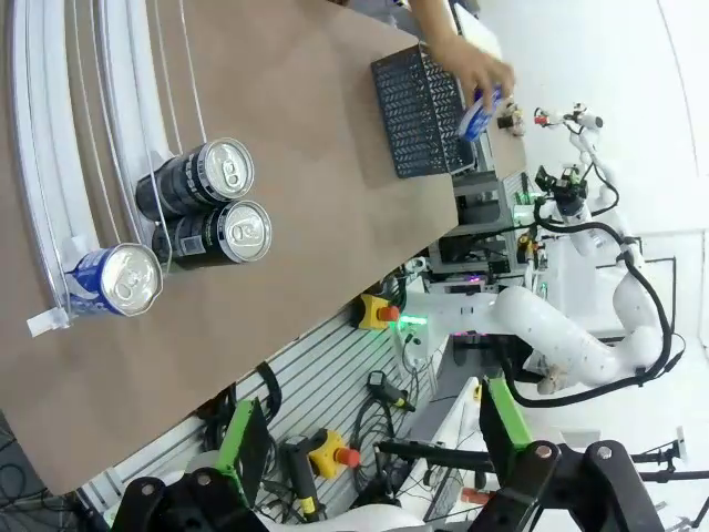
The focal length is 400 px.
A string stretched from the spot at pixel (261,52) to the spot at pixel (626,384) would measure 39 inches.
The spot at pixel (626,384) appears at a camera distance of 31 inches.
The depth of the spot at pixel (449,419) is 46 inches.
